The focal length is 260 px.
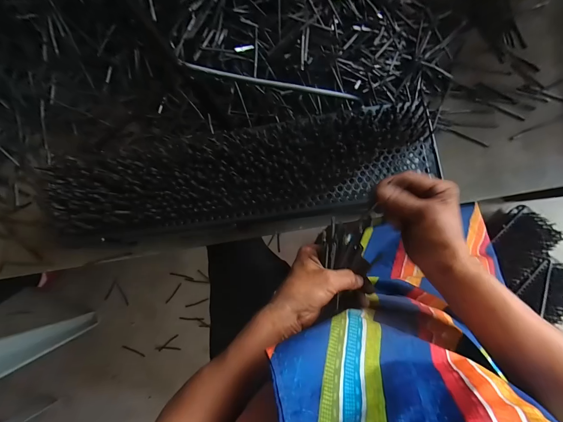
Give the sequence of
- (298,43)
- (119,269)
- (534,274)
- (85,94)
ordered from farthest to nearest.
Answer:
(119,269)
(534,274)
(85,94)
(298,43)

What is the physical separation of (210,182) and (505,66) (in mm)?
532

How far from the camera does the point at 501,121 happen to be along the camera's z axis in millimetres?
448

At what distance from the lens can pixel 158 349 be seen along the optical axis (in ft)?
3.584

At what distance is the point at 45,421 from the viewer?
107.2 centimetres

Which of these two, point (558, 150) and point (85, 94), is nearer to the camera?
point (558, 150)

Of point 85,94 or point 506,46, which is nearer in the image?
point 506,46

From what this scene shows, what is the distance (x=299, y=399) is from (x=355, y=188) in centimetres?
27.0

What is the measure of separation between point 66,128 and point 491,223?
4.231ft

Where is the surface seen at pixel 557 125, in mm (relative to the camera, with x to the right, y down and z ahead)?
(454, -140, 435)

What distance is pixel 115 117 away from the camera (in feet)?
1.702

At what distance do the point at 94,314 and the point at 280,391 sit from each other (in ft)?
3.992

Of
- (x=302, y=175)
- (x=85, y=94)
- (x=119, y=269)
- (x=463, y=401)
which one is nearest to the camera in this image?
(x=463, y=401)

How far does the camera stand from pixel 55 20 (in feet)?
1.567

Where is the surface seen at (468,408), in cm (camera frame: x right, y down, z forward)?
(12.6, 13.4, 17.9)

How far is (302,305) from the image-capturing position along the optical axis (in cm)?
28.6

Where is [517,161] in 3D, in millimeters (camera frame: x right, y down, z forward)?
(392, -82, 441)

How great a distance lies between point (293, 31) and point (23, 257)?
2.369 ft

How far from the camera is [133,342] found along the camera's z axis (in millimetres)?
1112

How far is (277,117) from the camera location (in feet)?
1.502

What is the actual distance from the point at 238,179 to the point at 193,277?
0.855 m

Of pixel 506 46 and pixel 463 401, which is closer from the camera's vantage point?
pixel 463 401

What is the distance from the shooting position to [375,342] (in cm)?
27.3
